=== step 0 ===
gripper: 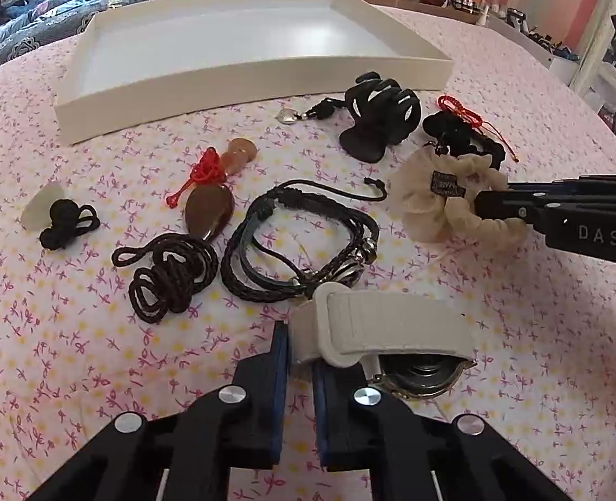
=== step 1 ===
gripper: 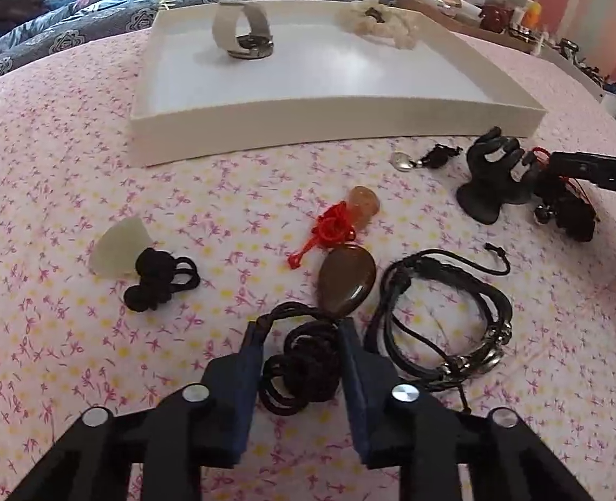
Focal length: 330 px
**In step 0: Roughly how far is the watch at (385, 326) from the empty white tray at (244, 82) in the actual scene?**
185 millimetres

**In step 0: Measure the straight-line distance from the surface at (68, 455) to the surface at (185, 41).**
347 millimetres

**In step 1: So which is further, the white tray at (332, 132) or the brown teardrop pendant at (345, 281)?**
the white tray

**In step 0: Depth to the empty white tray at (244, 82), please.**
204 millimetres

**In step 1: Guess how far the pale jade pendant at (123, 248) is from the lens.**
142 millimetres

